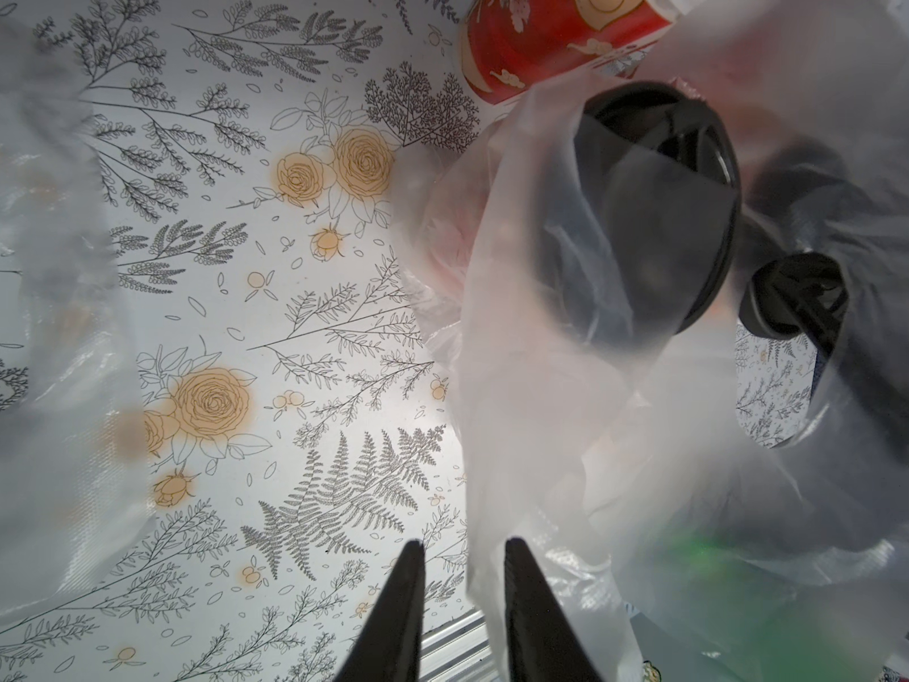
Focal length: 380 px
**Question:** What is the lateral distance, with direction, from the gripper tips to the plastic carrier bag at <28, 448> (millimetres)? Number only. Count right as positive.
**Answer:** -232

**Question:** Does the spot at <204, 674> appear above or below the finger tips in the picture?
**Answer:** below

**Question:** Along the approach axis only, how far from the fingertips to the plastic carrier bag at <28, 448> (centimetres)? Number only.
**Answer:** 9.7

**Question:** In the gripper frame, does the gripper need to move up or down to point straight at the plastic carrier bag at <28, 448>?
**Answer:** down

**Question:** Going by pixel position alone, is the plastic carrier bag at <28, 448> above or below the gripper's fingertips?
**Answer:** above

